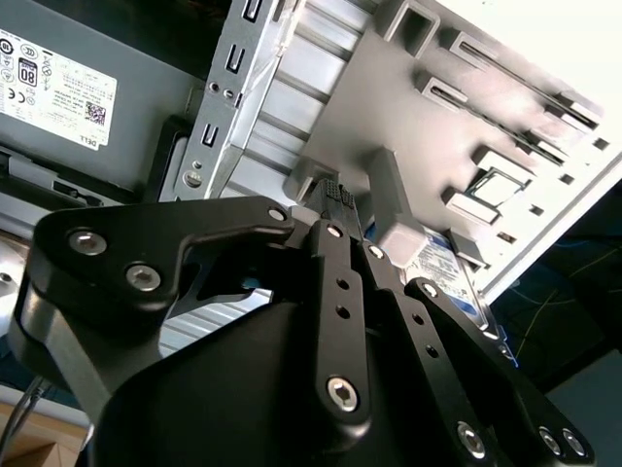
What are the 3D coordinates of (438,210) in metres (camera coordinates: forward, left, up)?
(0.387, -0.130, 0.021)

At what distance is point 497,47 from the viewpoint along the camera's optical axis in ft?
1.013

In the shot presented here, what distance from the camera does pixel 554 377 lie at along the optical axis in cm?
172.5

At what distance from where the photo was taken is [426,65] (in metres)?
0.316

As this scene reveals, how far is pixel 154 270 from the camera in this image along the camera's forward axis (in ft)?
0.244

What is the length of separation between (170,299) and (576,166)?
1.345 ft

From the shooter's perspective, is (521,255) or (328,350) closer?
(328,350)

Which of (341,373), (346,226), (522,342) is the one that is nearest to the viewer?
(341,373)

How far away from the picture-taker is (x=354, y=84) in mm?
328

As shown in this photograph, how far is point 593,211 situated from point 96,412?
1.518 m

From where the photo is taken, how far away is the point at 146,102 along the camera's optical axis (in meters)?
0.192

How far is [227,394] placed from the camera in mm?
63

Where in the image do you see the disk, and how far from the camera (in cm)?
(451, 259), 36.1 cm

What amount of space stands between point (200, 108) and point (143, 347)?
0.440 feet

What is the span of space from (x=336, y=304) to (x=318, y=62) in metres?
0.286

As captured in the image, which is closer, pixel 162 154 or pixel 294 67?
pixel 162 154

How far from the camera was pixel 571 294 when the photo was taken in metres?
1.455

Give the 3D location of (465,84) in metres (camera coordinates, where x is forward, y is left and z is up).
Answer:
(0.322, -0.131, 0.124)
